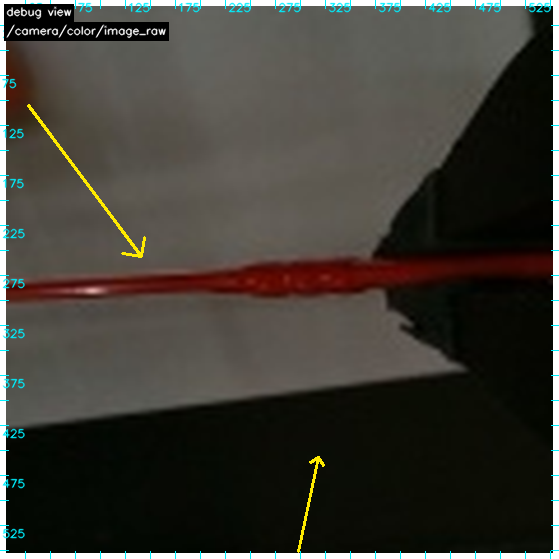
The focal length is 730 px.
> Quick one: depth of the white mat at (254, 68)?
25 cm
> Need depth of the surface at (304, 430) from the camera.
30 cm
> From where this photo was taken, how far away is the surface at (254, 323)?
29 cm
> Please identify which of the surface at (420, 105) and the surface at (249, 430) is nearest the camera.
The surface at (420, 105)
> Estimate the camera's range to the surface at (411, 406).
30 cm
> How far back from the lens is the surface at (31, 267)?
29 cm
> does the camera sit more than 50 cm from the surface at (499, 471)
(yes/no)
No
